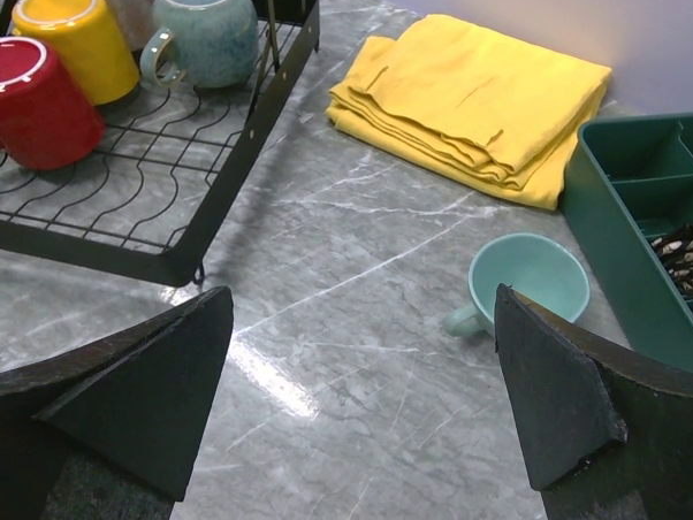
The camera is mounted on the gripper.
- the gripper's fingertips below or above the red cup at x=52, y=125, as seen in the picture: below
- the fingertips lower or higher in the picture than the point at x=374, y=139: lower
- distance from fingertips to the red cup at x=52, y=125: 40 cm
